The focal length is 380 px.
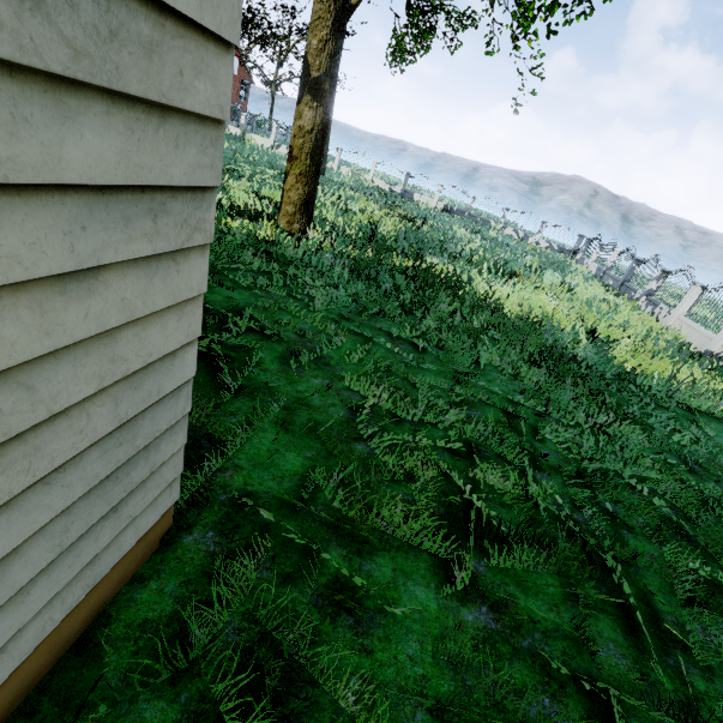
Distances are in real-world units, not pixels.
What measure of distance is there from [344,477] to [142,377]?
237cm

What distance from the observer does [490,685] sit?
2.53 m

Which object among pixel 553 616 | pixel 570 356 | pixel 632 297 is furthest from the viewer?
pixel 632 297

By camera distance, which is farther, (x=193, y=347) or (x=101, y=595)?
(x=101, y=595)

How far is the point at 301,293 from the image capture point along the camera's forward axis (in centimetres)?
746

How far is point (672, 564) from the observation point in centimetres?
391

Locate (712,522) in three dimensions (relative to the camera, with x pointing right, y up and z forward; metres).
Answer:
(4.41, -2.01, 4.89)

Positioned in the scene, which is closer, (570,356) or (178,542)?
(178,542)

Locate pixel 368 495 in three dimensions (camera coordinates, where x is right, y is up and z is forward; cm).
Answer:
(7, -126, 362)

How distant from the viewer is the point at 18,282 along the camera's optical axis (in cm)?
102

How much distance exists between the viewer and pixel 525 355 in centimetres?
781

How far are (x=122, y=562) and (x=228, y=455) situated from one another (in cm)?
131

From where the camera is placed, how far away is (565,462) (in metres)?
5.20

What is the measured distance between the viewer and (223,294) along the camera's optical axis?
250 inches

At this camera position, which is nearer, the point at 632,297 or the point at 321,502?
the point at 321,502

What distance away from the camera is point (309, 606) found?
8.02ft

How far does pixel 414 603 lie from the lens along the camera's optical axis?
9.43 feet

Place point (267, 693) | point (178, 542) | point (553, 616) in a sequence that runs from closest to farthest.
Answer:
point (267, 693), point (178, 542), point (553, 616)

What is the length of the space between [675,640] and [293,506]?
3444 millimetres

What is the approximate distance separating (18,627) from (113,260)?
1556 millimetres

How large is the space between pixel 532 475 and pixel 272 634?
3.51 m

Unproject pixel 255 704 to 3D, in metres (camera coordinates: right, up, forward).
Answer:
(-0.56, -1.81, 2.05)

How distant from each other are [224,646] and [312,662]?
21.0 inches
